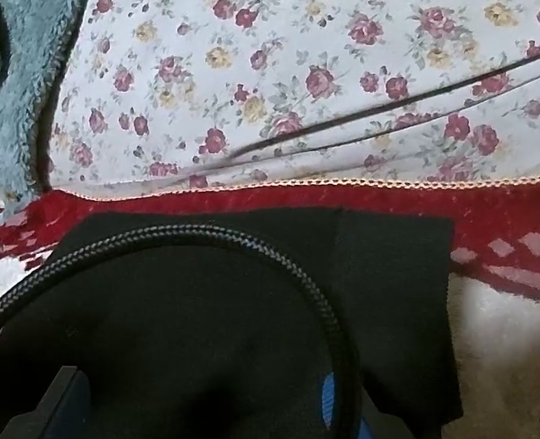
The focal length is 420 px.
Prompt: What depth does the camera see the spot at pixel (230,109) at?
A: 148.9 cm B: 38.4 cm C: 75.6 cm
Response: B

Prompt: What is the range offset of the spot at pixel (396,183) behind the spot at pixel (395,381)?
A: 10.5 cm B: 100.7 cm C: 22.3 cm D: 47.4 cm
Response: C

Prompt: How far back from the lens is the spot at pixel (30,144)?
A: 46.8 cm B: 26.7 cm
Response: A

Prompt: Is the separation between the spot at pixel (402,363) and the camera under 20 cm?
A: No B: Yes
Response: B

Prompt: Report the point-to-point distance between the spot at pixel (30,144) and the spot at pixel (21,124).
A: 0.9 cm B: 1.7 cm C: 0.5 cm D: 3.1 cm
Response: D

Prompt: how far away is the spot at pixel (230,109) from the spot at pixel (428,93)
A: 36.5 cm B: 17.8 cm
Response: B

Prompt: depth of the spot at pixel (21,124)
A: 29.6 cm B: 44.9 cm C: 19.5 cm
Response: B

